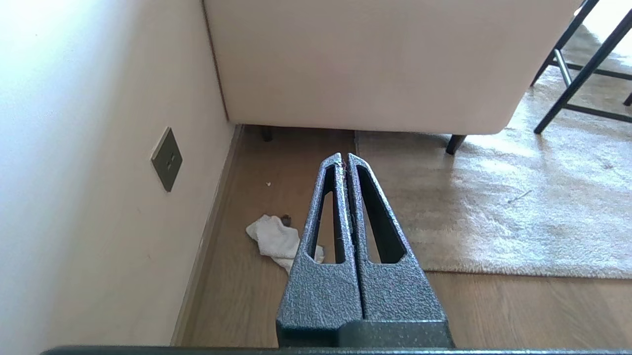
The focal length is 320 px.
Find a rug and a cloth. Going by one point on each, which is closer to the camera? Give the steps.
Rug: pixel (514, 207), depth ≈ 98.3 cm
Cloth: pixel (275, 237), depth ≈ 85.9 cm
Comparison: 85.9 < 98.3
Closer: cloth
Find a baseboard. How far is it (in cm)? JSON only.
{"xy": [191, 300], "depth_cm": 71.3}
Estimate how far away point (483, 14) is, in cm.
72.1
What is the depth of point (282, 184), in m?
1.018
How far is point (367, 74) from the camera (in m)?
0.839
